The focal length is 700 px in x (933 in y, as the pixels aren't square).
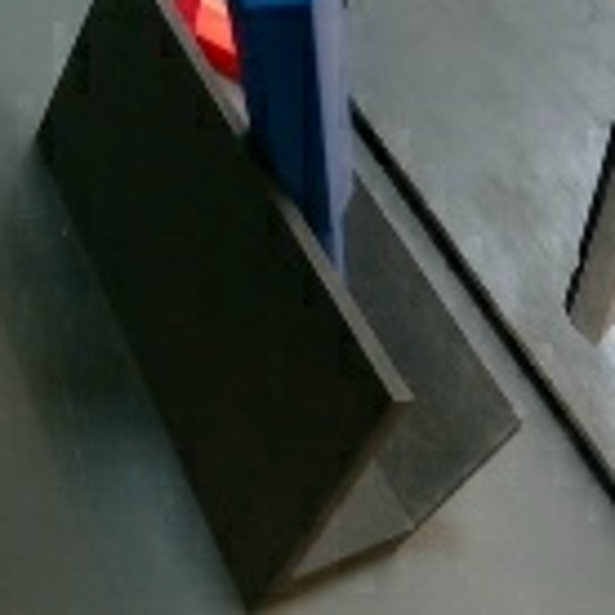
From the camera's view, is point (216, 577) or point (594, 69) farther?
point (594, 69)

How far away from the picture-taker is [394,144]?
0.408 metres

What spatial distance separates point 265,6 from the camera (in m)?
0.126

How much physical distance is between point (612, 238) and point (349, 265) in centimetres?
12.1

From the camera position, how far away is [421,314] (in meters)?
0.212

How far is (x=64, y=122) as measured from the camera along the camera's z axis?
0.195 meters

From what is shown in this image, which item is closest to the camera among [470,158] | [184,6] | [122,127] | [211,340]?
[211,340]

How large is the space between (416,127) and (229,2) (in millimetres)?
294

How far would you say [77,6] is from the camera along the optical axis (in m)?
0.274

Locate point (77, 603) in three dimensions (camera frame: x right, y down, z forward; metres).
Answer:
(-0.039, 0.038, 0.126)

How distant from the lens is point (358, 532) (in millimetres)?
172

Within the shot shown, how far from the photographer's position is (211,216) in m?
0.158

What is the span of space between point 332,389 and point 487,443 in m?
0.077

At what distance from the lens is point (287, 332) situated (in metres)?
0.143

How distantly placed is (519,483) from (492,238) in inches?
5.43

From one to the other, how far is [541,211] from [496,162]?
35 mm

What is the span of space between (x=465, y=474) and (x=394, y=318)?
0.042m

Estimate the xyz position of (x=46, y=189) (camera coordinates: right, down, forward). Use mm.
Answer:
(-68, -23, 192)

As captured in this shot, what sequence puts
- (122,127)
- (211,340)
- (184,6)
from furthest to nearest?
(184,6), (122,127), (211,340)

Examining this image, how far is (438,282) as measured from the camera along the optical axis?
13.84 inches

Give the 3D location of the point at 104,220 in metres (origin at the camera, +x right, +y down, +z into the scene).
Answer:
(-0.050, -0.017, 0.182)

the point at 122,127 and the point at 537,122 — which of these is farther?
the point at 537,122
